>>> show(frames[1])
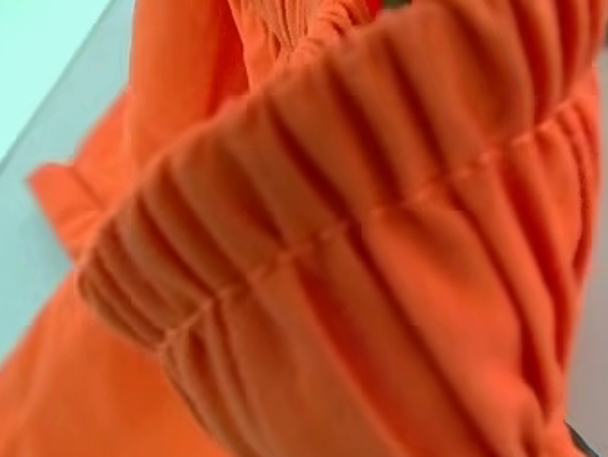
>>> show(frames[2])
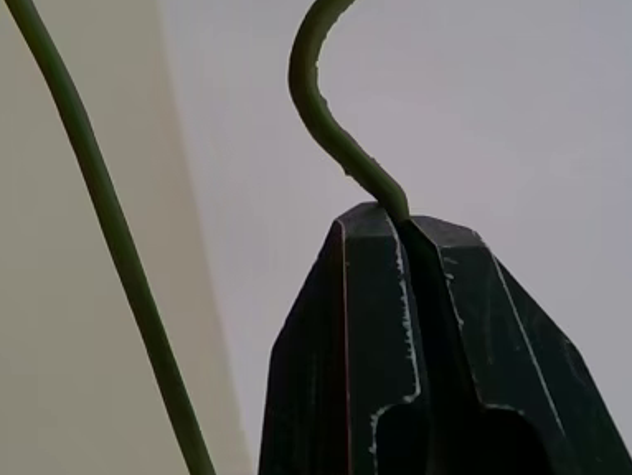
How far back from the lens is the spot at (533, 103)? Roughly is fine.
23 inches from the camera.
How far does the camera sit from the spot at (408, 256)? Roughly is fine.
About 3 inches.
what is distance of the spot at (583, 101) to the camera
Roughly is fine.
Close to 23 inches.
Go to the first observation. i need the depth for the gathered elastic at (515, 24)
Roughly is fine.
Looks like 3 inches.
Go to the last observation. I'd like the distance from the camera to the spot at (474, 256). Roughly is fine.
About 3 inches.
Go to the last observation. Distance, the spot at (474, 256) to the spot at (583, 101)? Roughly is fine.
Somewhere around 23 inches.
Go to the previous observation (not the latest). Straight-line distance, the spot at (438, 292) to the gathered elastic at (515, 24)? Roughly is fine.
Somewhere around 1 inch.
